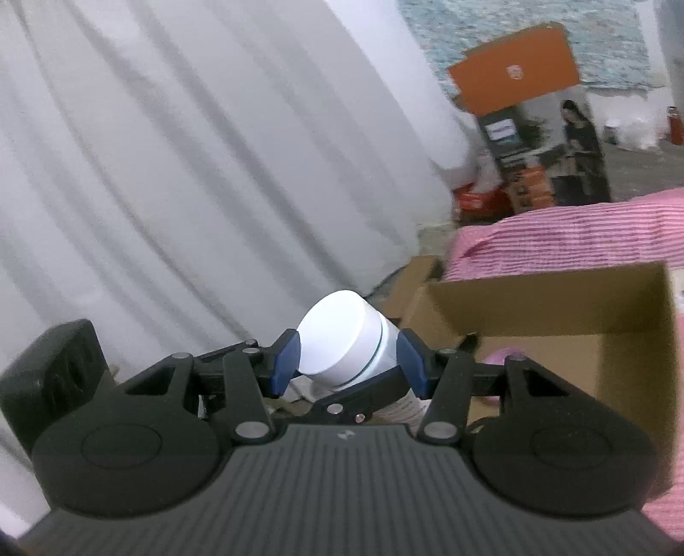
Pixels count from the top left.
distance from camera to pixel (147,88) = 923 mm
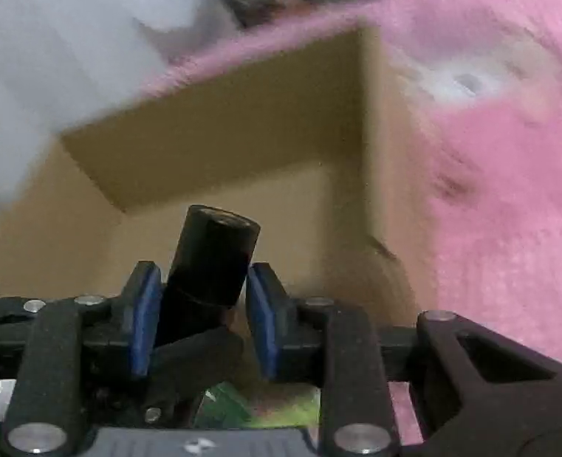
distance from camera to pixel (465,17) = 505 mm
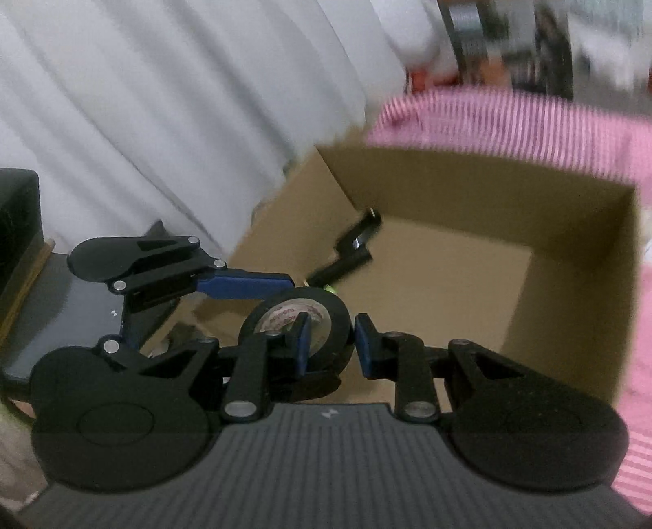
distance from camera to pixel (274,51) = 1027 mm
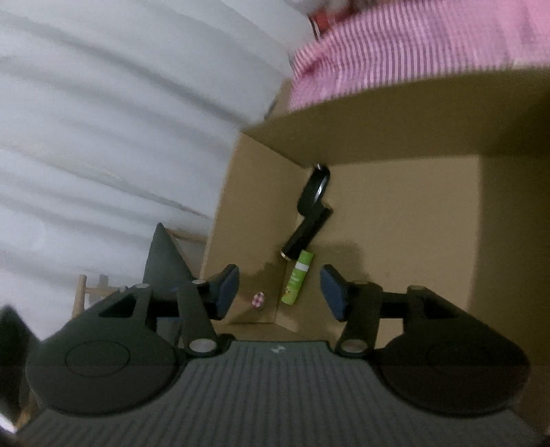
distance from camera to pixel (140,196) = 958 mm
